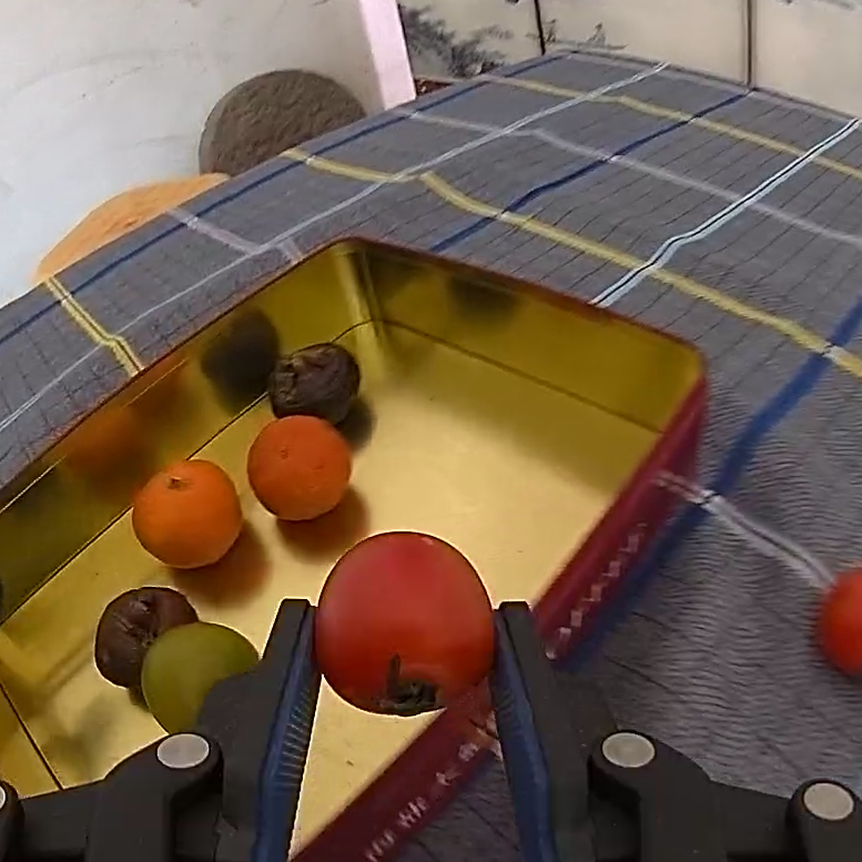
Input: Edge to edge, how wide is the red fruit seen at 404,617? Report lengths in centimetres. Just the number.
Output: 2.9
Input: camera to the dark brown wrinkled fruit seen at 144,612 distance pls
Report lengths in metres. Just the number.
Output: 0.203
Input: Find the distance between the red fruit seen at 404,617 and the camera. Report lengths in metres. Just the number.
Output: 0.106
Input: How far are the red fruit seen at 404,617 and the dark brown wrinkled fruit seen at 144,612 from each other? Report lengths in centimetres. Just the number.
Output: 13.0
